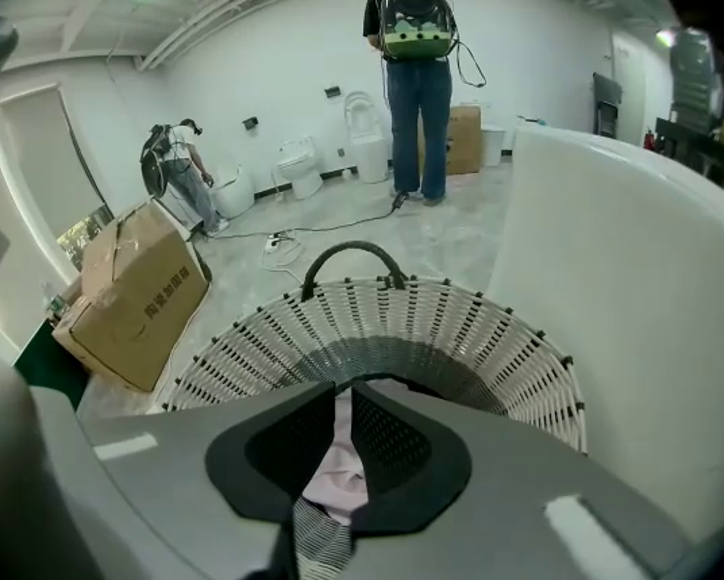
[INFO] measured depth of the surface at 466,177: 1.6 meters
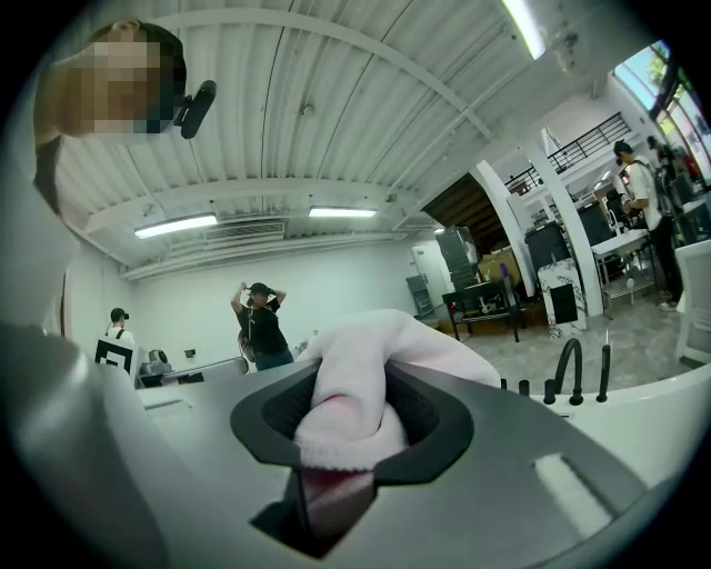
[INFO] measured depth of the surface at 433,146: 1.9 meters
